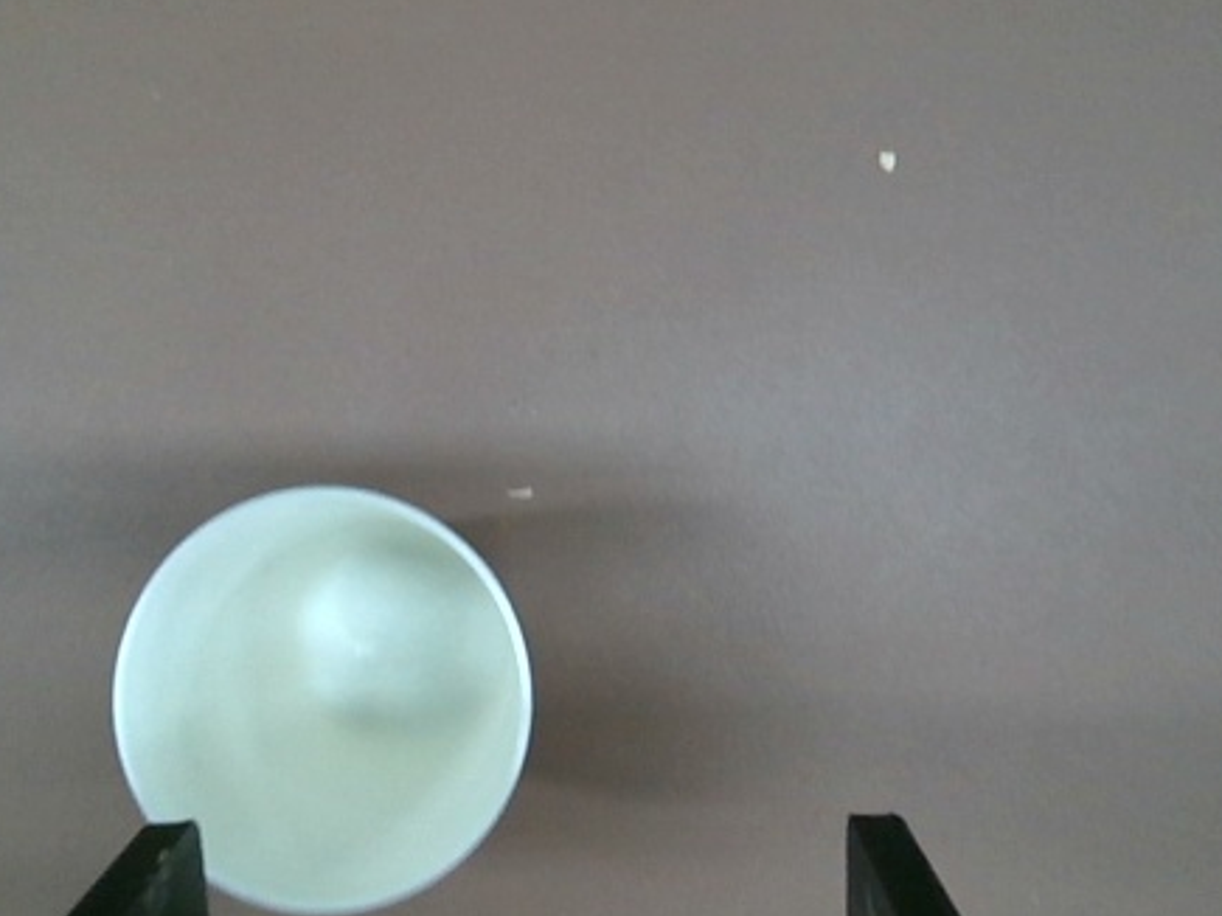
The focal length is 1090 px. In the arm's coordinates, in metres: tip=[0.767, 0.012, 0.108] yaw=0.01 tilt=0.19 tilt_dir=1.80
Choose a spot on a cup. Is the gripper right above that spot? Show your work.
Cup: pixel (324, 687)
Spot straight below the gripper: (568, 705)
Error right in the picture: about -0.059 m
Error up in the picture: about 0.007 m
Picture right, in the arm's axes = (cos(yaw), sin(yaw)) = (cos(0.01), sin(0.01)) = (1.000, 0.010)
Picture up, in the arm's axes = (-sin(yaw), cos(yaw)) = (-0.010, 1.000)
Move = error right * picture right + error up * picture up = -0.059 * (1.000, 0.010) + 0.007 * (-0.010, 1.000) = (-0.059, 0.006) m
New position = tip + move = (0.767, 0.012) + (-0.059, 0.006) = (0.708, 0.018) m
Distance to move = sqrt((-0.059)^2 + 0.006^2) = 0.059 m
Lined up (within 0.02 m)? 0.059 >= 0.02, so no
